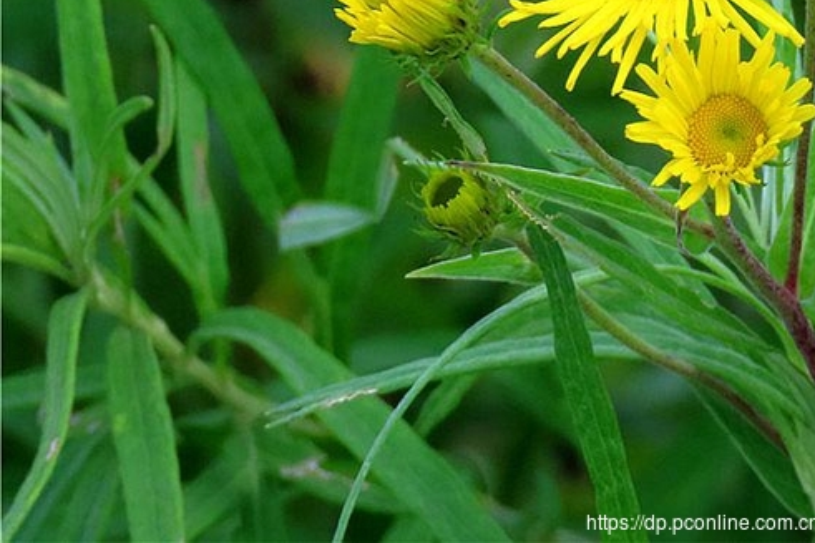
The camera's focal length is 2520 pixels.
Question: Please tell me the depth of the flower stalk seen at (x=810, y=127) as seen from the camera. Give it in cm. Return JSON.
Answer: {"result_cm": 22.5}

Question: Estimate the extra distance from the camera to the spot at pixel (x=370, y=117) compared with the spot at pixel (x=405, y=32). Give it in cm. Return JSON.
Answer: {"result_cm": 7.6}

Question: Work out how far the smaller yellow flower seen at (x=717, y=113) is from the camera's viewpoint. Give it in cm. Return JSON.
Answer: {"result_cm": 20.3}

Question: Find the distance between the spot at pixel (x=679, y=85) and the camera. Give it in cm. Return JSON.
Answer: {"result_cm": 20.4}

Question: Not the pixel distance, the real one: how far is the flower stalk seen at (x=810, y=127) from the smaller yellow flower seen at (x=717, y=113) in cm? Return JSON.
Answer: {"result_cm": 2.3}

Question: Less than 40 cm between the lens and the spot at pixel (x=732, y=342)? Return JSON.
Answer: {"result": true}

